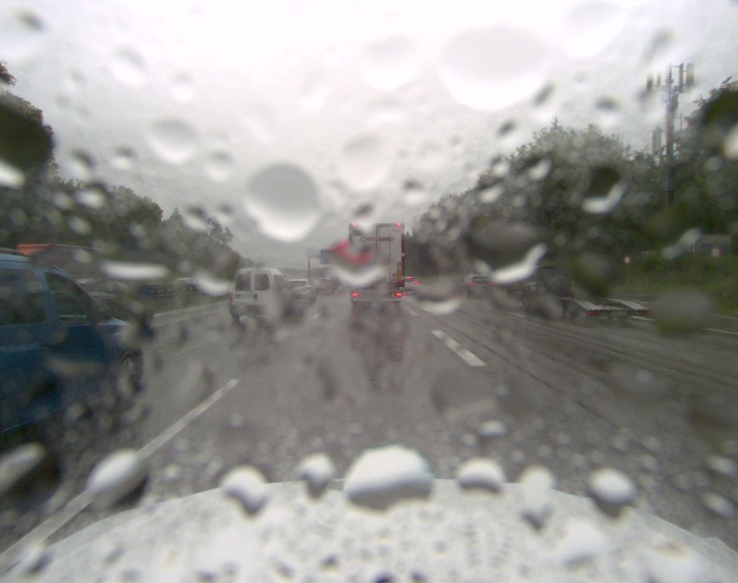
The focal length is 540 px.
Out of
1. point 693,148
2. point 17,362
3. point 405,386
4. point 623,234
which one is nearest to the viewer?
point 17,362

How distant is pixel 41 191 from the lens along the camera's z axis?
77102mm

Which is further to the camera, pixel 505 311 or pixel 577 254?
pixel 577 254

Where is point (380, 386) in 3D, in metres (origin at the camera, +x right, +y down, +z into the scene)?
(0.53, 4.30, 25.15)

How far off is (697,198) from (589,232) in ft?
51.9

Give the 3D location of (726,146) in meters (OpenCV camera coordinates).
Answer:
(43.96, -17.69, 66.58)

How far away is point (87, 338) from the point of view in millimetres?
5789

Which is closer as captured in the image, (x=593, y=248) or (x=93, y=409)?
(x=93, y=409)

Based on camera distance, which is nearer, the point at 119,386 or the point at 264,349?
the point at 119,386

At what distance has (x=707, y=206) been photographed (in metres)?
50.7

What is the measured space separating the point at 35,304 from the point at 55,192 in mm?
84695

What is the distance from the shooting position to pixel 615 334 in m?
15.7

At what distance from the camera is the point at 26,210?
71492 mm

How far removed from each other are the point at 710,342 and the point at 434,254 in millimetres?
14117

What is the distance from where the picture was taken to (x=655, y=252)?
48661 millimetres

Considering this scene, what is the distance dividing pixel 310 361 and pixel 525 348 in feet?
14.9

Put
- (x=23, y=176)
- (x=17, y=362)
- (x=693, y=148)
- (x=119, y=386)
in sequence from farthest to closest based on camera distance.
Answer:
(x=23, y=176) → (x=693, y=148) → (x=119, y=386) → (x=17, y=362)

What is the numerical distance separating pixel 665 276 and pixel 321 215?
100ft

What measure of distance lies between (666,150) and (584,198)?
9.03 meters

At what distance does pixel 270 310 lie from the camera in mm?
18921

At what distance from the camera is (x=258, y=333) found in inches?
746

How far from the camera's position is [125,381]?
6.68 metres

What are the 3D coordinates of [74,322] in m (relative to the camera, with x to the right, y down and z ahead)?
(-2.98, 0.31, 5.52)
